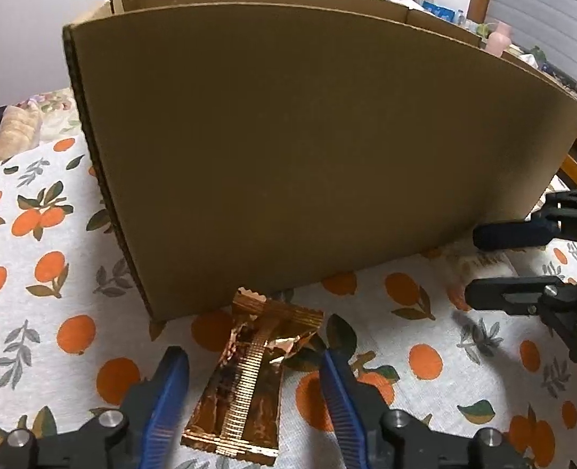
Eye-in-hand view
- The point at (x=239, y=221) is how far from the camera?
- 10.7 cm
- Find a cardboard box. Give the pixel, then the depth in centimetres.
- (x=312, y=152), 9.6 cm
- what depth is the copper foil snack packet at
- 10.3 cm
